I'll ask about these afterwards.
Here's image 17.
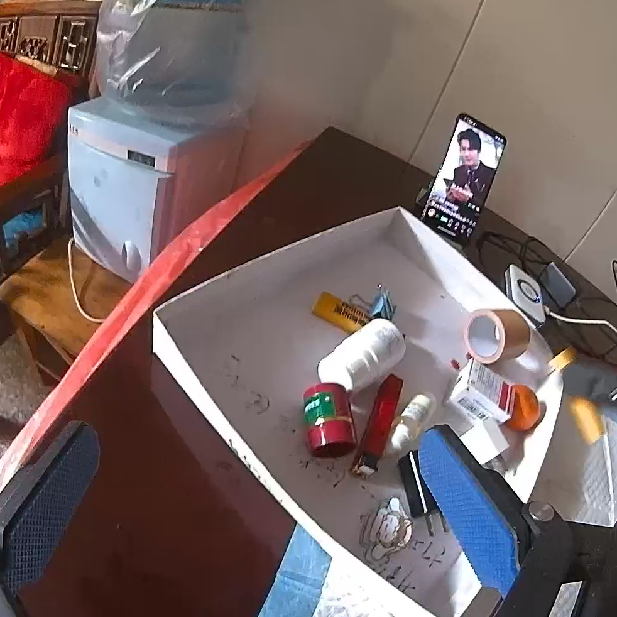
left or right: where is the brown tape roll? right
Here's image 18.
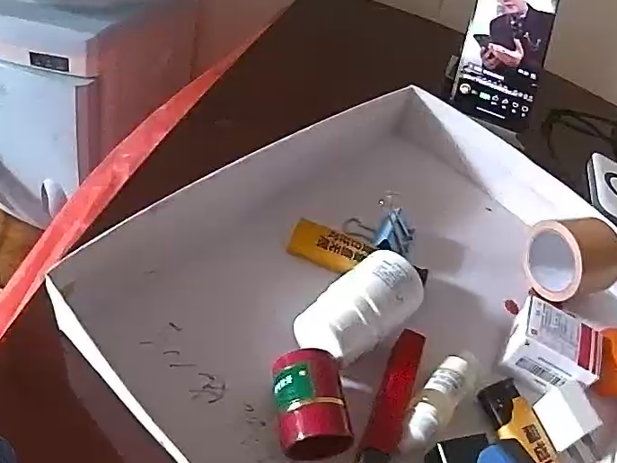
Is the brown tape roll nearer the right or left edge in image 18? right
